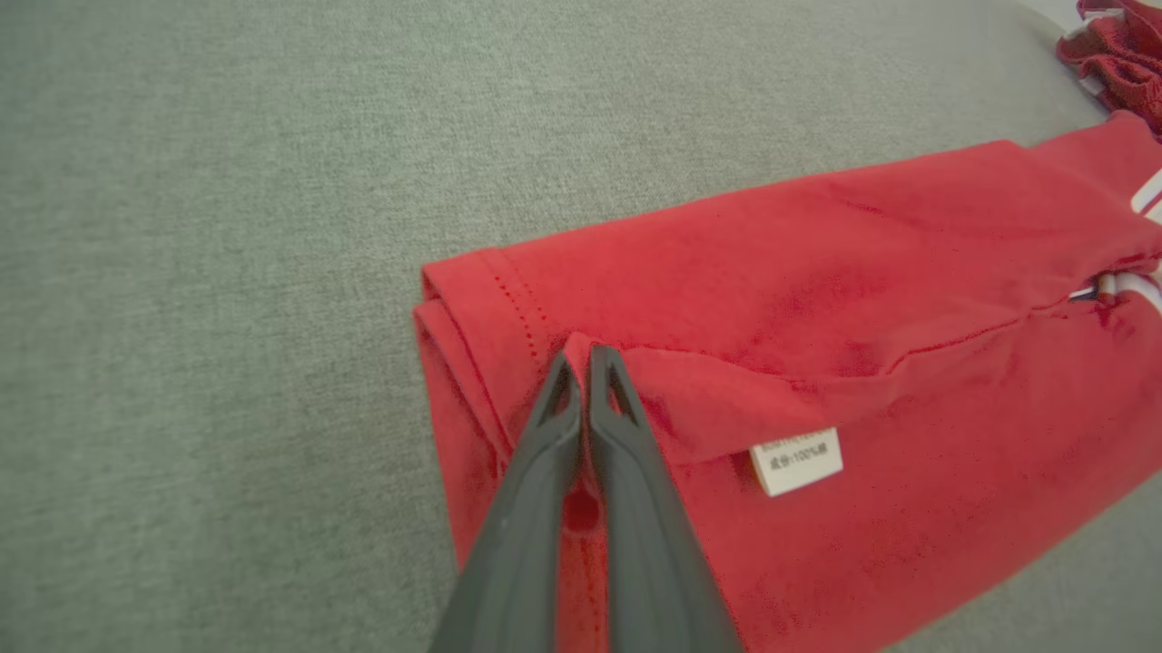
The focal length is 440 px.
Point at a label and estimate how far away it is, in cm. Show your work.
Pixel: (796, 460)
Endpoints: (792, 437), (803, 486)
Size in the image = sqrt((803 - 792)**2 + (486 - 437)**2) = 50 px
True size ~ 1.2 cm
Depth = focal length * true size / size in the image = 440 * 1.2 / 50 = 10.6 cm
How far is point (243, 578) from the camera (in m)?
0.081
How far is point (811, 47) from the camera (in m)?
0.200
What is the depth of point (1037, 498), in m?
0.127
